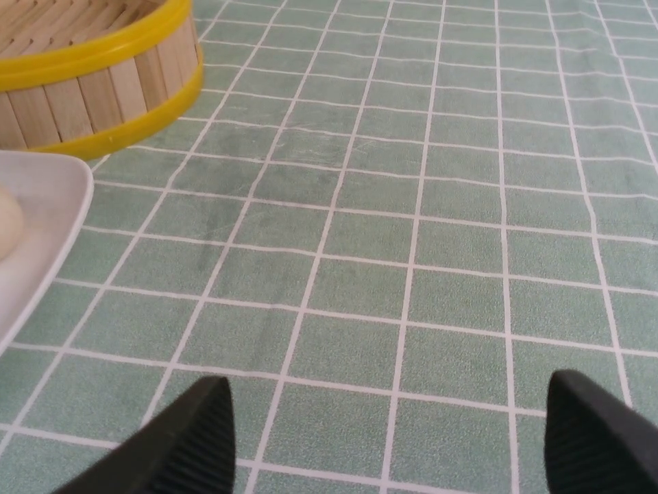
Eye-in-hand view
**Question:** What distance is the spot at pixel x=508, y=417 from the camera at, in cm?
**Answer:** approx. 24.9 cm

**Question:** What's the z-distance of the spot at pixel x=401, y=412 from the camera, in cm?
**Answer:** approx. 25.3 cm

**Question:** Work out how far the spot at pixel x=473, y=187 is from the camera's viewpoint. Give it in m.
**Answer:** approx. 0.368 m

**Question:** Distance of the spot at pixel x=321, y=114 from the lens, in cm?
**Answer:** approx. 43.6 cm

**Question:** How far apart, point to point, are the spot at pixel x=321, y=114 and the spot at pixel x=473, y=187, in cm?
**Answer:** approx. 12.8 cm

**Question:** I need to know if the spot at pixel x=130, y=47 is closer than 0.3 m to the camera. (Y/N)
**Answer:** N

